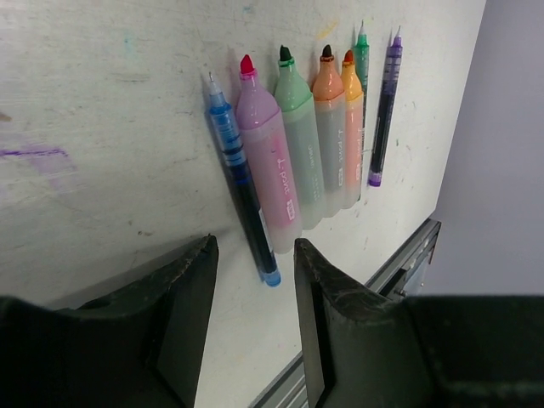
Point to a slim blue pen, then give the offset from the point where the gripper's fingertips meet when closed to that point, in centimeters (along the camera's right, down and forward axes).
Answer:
[242,191], offset (-0.5, -2.4, 0.1)

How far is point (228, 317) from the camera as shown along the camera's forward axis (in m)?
0.179

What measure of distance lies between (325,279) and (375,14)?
198 millimetres

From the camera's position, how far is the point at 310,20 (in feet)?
0.542

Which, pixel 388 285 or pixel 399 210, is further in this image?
pixel 388 285

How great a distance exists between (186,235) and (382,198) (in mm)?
247

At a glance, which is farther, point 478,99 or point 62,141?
point 478,99

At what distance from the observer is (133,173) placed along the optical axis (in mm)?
113

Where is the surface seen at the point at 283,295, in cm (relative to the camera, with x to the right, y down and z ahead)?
(1.2, 5.9, 22.2)

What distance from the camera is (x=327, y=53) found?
170mm

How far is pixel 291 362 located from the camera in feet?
0.855

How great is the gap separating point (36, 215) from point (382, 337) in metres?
0.095

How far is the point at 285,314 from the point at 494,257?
20.82 inches

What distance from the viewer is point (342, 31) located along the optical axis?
191 millimetres

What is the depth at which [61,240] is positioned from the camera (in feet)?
0.328

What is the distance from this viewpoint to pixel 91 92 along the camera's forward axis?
0.312 feet

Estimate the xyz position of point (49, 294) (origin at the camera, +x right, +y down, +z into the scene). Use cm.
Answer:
(-6.6, 2.7, 10.1)

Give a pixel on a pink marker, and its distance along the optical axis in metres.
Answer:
(272, 170), 0.152 metres

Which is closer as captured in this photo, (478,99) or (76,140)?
(76,140)
